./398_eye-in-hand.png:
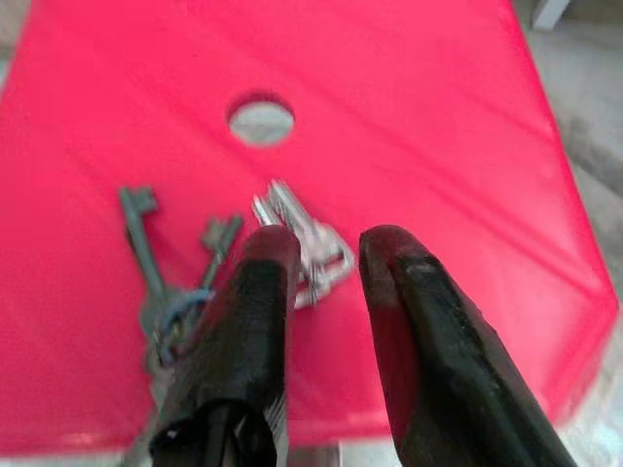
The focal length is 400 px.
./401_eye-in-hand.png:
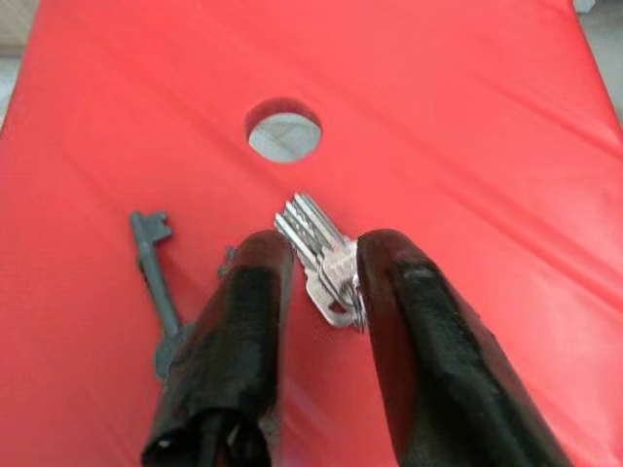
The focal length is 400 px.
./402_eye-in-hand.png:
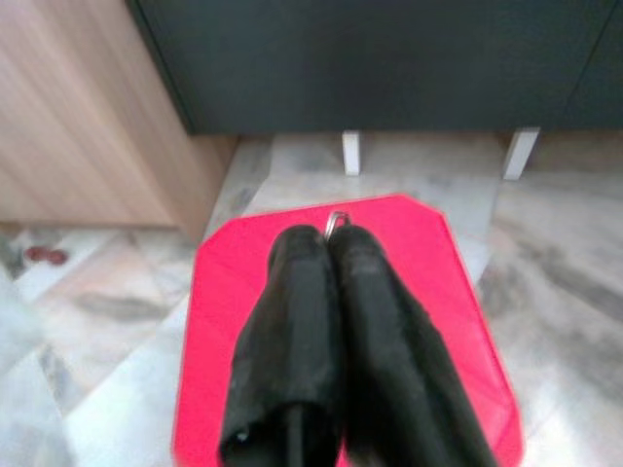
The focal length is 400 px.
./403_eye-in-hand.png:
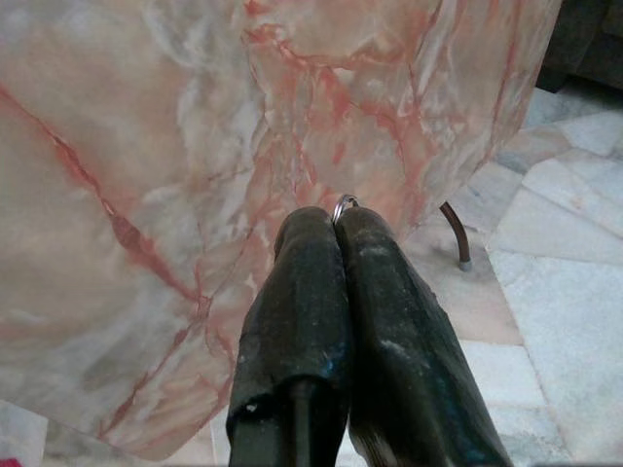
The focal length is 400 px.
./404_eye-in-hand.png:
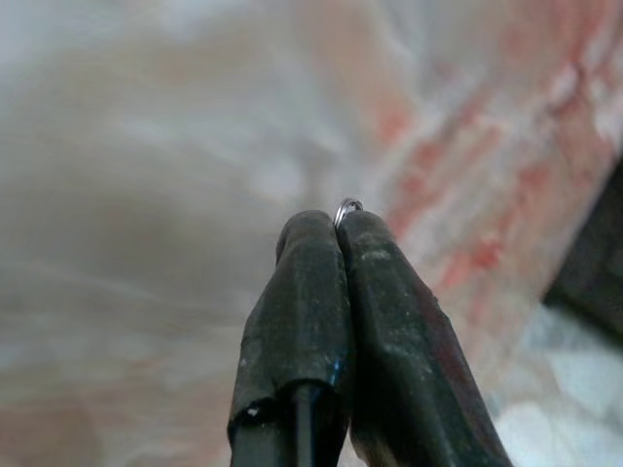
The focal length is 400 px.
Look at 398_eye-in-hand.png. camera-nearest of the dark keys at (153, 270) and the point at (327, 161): The dark keys at (153, 270)
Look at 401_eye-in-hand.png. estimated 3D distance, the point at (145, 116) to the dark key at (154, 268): 7 cm
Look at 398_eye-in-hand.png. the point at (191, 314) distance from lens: 13 cm
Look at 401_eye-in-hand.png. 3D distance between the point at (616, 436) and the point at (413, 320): 10 cm
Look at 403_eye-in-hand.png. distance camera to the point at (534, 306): 83 cm
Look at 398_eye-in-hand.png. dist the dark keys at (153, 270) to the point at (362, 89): 12 cm
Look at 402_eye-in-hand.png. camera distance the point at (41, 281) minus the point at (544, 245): 13 cm
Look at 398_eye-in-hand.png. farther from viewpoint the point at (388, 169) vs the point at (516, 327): The point at (388, 169)
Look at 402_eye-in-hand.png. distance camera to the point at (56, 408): 80 cm
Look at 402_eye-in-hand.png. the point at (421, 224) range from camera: 39 cm
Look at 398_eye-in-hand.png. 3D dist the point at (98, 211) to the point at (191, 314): 6 cm
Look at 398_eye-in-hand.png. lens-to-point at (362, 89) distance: 18 cm
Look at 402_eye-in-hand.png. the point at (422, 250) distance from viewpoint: 37 cm
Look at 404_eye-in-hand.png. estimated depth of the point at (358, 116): 15 cm
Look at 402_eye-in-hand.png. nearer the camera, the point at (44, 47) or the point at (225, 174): The point at (44, 47)
